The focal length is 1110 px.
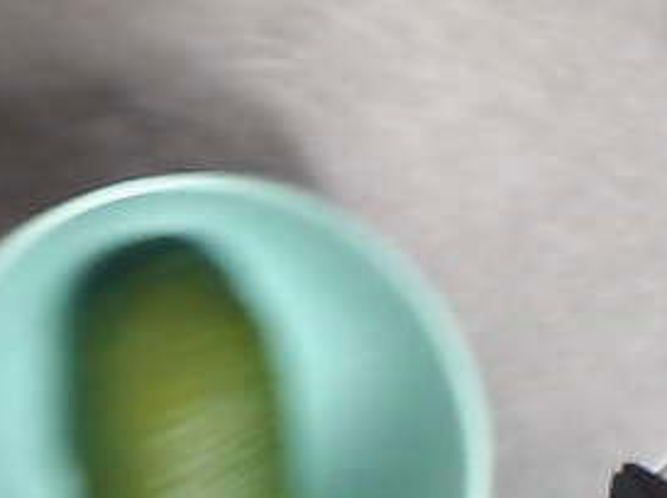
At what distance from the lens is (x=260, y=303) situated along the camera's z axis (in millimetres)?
254

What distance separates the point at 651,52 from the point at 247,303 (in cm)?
13.5

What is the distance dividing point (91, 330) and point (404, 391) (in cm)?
7.1

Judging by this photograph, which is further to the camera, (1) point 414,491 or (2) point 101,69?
(2) point 101,69

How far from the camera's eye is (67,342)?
0.242 m

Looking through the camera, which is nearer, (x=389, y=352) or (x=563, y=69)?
(x=389, y=352)

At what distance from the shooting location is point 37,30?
0.872ft

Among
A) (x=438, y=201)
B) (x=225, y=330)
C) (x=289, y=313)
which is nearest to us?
(x=225, y=330)

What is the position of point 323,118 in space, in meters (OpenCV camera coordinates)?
(-0.003, -0.033, 0.284)

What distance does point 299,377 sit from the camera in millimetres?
269

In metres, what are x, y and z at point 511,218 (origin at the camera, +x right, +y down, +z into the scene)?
(0.046, -0.008, 0.297)

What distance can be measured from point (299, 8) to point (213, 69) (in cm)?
2.7

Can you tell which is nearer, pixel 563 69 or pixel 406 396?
pixel 406 396

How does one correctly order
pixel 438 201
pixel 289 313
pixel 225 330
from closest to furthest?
1. pixel 225 330
2. pixel 289 313
3. pixel 438 201

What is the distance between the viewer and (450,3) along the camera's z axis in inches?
11.51

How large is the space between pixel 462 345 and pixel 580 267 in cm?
3.8

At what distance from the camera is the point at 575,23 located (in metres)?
0.301

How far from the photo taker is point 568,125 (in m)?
0.300

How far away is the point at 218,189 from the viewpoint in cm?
22.8

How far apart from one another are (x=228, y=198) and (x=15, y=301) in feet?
0.168

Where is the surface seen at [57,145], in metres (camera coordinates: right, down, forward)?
(-0.068, -0.026, 0.267)

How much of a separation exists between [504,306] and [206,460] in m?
0.098

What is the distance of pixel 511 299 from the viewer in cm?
29.7
